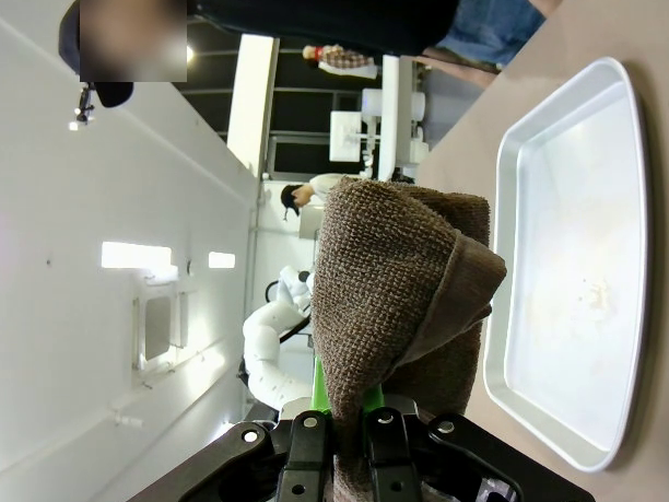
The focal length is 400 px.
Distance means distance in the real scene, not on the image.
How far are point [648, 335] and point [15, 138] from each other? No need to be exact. roughly 2.3 m
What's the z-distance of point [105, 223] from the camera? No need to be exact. Approximately 2.4 m.
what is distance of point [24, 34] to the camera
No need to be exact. That's 1.4 m.
